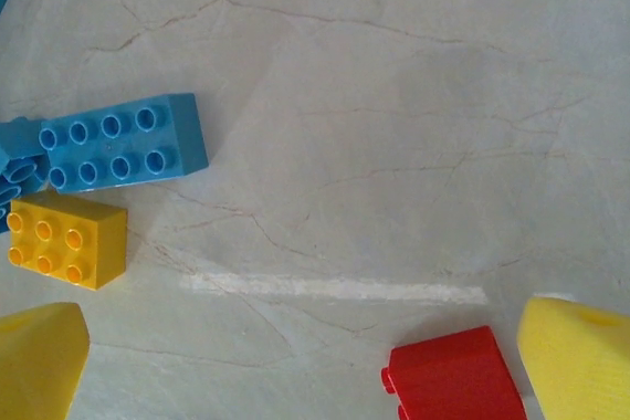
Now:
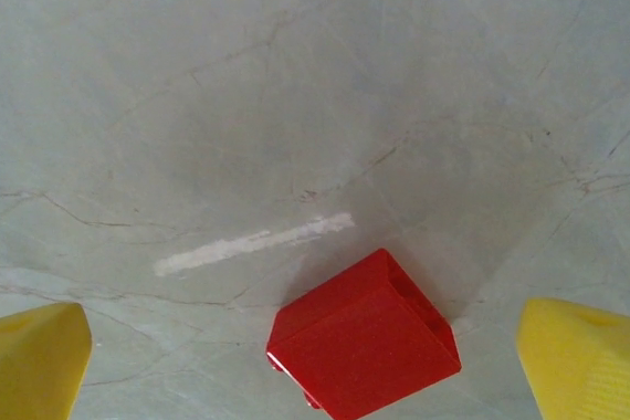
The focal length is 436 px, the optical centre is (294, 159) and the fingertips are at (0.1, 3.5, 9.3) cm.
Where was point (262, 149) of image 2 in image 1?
[424, 233]
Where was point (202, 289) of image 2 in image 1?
[341, 316]
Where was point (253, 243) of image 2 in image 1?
[392, 294]
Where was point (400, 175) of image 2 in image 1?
[516, 279]
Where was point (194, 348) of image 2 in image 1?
[316, 357]
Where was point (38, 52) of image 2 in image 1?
[293, 126]
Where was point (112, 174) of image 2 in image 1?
[309, 217]
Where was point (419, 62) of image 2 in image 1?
[553, 209]
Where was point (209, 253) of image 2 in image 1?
[357, 292]
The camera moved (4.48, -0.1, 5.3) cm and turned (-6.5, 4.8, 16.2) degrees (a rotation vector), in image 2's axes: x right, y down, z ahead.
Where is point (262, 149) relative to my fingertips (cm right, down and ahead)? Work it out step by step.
In image 1: (424, 233)
Lens distortion: small
Without the rotation = (424, 233) rotated by (6.5, -4.8, -16.2) degrees = (393, 150)
Parallax in x = 393 - 262 = 131 px
Pixels from centre = 393 - 294 = 99 px
Depth = (focal length * move right - pixels from centre * move ahead) / parallax = (436 * 4.48 - 99 * 5.3) / 131 = (1953.28 - 524.7) / 131 = 1428.58 / 131 = 10.9 cm
Right of the camera = (x - centre x) * depth / focal length = (262 - 294) * 10.9 / 436 = -0.8 cm
Down from the camera = (y - centre y) * depth / focal length = (149 - 159) * 10.9 / 436 = -0.2 cm
From the fingertips = (right, down, depth) - fingertips = (-0.8, -0.2, 10.9) - (0.1, 3.5, 9.3) = (-0.9, -3.7, 1.6) cm
Between the fingers? no
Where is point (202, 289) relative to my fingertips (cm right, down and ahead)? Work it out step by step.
In image 1: (341, 316)
Lens distortion: small
Without the rotation = (341, 316) rotated by (6.5, -4.8, -16.2) degrees = (337, 248)
Parallax in x = 337 - 202 = 135 px
Pixels from centre = 337 - 294 = 43 px
Depth = (focal length * move right - pixels from centre * move ahead) / parallax = (436 * 4.48 - 43 * 5.3) / 135 = (1953.28 - 227.9) / 135 = 1725.38 / 135 = 12.8 cm
Right of the camera = (x - centre x) * depth / focal length = (202 - 294) * 12.8 / 436 = -2.7 cm
Down from the camera = (y - centre y) * depth / focal length = (289 - 159) * 12.8 / 436 = 3.8 cm
From the fingertips = (right, down, depth) - fingertips = (-2.7, 3.8, 12.8) - (0.1, 3.5, 9.3) = (-2.8, 0.3, 3.5) cm
Between the fingers? no
